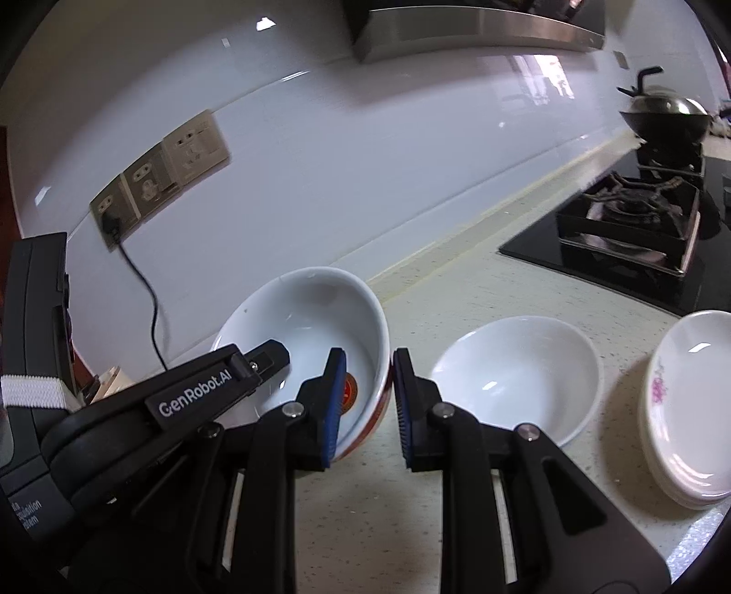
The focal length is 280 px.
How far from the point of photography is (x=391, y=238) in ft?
1.442

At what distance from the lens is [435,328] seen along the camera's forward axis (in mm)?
332

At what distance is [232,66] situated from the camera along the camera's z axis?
0.940 feet

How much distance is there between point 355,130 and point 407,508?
17.85 inches

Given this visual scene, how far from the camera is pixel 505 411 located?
17.8cm

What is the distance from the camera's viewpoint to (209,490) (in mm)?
46

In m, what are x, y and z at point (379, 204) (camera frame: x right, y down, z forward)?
(0.019, -0.129, 0.419)

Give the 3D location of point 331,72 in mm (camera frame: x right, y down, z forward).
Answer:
(-56, -329, 334)

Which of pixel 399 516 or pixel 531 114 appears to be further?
pixel 531 114

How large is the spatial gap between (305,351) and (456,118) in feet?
1.513

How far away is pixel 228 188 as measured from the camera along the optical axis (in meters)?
0.347

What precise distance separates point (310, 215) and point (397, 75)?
0.910 feet

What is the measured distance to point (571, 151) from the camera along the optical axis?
1.686ft

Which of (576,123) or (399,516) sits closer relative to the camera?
(399,516)

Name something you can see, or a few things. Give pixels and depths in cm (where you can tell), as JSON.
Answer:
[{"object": "plain white bowl", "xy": [516, 370], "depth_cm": 19.1}, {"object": "black gas stove", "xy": [630, 228]}, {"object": "wok", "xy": [662, 114]}]

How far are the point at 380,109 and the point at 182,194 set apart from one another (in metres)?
0.323

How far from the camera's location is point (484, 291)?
1.145 ft

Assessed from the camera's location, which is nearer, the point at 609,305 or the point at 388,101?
the point at 609,305
